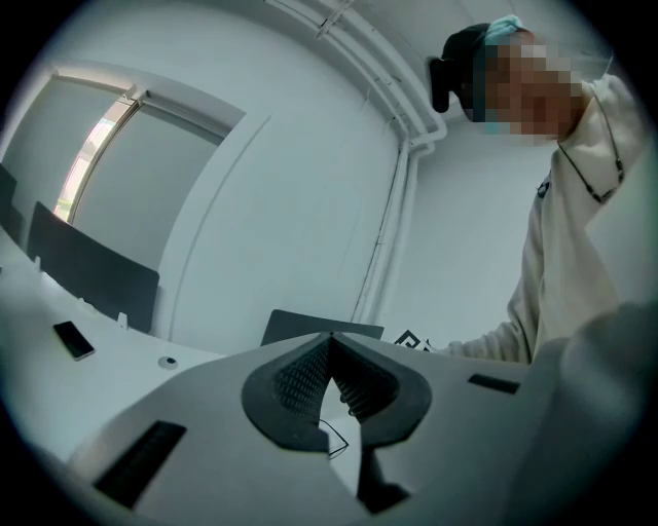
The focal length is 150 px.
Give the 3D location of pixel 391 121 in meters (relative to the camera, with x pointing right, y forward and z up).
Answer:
(0.658, 1.267, 1.461)

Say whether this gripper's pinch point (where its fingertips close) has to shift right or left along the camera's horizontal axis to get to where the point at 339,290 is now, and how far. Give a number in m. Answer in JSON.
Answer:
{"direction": "right", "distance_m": 0.057}

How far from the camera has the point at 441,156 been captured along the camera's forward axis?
1321 millimetres

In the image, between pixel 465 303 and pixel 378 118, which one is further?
pixel 378 118

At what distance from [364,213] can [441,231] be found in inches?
27.15

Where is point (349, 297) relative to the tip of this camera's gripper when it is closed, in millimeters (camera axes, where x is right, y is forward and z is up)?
(123, 898, -206)

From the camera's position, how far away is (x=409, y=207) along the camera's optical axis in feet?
4.46

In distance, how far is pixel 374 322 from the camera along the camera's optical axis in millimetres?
1082

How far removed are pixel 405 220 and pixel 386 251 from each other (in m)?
0.47

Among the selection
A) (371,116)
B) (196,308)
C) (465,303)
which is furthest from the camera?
(371,116)

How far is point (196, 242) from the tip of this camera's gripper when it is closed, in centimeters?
66.9

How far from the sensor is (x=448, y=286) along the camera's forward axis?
3.070 feet

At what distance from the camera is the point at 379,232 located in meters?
1.17

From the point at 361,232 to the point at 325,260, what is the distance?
35.3 centimetres

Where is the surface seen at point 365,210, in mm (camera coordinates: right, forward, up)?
(258, 1066, 348)

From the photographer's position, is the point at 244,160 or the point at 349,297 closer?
the point at 244,160

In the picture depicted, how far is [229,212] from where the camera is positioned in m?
0.57

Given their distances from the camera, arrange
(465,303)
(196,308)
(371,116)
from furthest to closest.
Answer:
(371,116)
(465,303)
(196,308)

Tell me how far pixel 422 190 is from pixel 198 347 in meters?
2.08

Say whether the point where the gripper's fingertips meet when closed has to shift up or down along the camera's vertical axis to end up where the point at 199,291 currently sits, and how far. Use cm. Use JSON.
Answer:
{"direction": "down", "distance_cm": 8.0}

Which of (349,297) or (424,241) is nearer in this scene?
(349,297)

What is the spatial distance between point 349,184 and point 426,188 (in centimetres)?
97.2

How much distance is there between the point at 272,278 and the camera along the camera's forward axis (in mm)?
703

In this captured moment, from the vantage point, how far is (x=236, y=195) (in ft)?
1.91

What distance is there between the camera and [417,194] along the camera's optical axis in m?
1.41

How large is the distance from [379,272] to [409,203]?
822 millimetres

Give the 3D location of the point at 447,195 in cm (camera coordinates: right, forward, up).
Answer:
(108.0, 115.9, 57.6)
